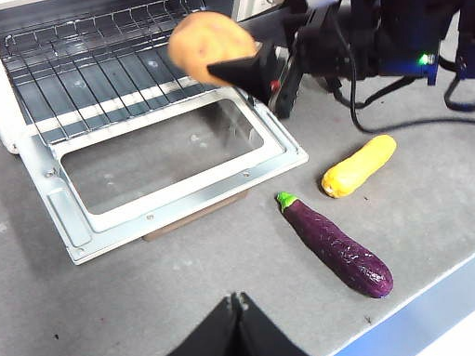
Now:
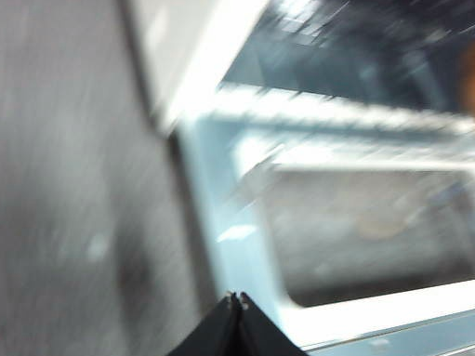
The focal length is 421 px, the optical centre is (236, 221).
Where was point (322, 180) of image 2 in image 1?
[135, 143]
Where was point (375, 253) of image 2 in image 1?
[179, 172]
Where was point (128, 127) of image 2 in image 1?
[2, 162]
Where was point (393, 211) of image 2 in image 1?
[192, 142]
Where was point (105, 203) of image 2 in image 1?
out of view
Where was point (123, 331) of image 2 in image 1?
[24, 259]
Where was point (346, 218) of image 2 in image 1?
[156, 159]
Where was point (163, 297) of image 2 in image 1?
[42, 238]
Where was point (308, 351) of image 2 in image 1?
[108, 231]
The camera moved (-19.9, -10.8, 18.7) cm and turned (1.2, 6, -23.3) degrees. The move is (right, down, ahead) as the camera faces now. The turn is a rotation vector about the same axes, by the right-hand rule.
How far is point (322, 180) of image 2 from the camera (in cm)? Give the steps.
Same point in image 1: (135, 143)
Lens distortion: small
Without the rotation = (135, 143) rotated by (-1.2, -6, 23.3) degrees = (128, 107)
Disparity in x = 128 − 322 = -194 px
Pixels from centre = 128 − 236 = -108 px
Depth = (focal length × move right − pixels from centre × move ahead) ÷ disparity = (421 × (-19.9) − (-108) × 18.7) ÷ (-194) = (-8377.9 − (-2019.6)) ÷ (-194) = -6358.3 ÷ (-194) = 32.8 cm
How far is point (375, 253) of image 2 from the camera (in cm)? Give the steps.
Same point in image 1: (179, 172)
Lens distortion: small
Without the rotation = (179, 172) rotated by (-1.2, -6, 23.3) degrees = (158, 152)
Disparity in x = 158 − 375 = -217 px
Pixels from centre = 158 − 236 = -78 px
Depth = (focal length × move right − pixels from centre × move ahead) ÷ disparity = (421 × (-19.9) − (-78) × 18.7) ÷ (-217) = (-8377.9 − (-1458.6)) ÷ (-217) = -6919.3 ÷ (-217) = 31.9 cm
